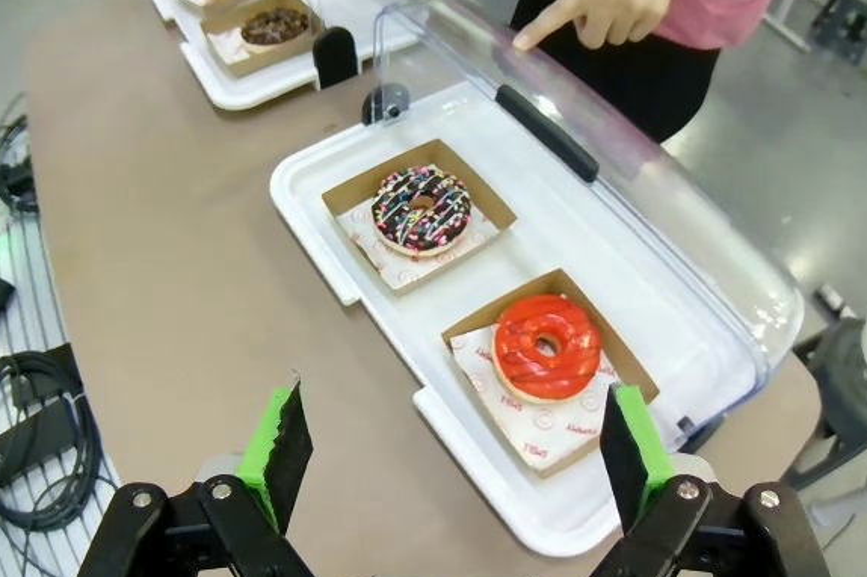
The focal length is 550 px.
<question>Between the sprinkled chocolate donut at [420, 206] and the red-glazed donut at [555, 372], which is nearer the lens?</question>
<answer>Of the red-glazed donut at [555, 372] and the sprinkled chocolate donut at [420, 206], the one in front from the camera's view is the red-glazed donut.</answer>
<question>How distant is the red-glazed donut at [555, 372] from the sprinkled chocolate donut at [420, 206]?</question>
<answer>A string stretched from the sprinkled chocolate donut at [420, 206] to the red-glazed donut at [555, 372] would measure 19.4 cm.</answer>
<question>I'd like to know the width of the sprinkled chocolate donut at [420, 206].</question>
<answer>For the sprinkled chocolate donut at [420, 206], the width is 8.9 cm.</answer>
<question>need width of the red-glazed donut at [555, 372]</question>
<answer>A gripper closing on the red-glazed donut at [555, 372] needs an opening of about 8.9 cm.</answer>
